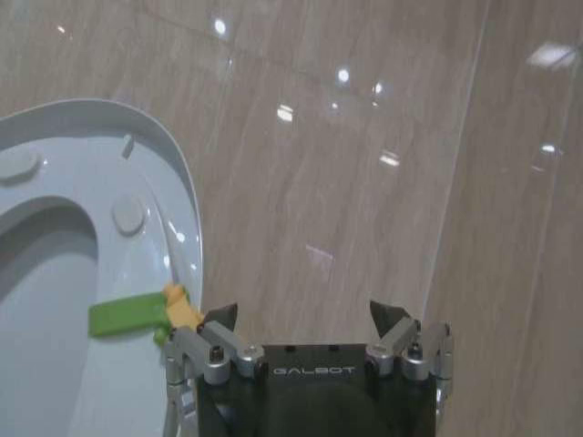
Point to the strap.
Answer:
(137, 314)

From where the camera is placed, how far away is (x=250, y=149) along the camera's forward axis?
2.515 feet

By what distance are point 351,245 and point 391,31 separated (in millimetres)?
442

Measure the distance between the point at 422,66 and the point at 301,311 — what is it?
563mm

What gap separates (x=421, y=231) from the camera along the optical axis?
28.74 inches

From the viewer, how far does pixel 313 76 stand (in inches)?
30.78

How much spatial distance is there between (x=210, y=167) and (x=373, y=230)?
43.0 centimetres

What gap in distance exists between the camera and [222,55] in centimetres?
79.9

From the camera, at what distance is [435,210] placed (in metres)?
0.734

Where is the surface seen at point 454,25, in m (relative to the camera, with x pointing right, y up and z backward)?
(0.419, 0.387, -0.773)

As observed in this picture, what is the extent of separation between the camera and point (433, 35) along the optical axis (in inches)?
30.51

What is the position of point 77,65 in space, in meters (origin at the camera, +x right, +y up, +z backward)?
(-0.597, 0.324, -0.812)

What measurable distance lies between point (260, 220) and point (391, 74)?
444mm

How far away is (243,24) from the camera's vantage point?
80.7 centimetres

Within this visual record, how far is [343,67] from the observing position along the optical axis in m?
0.780
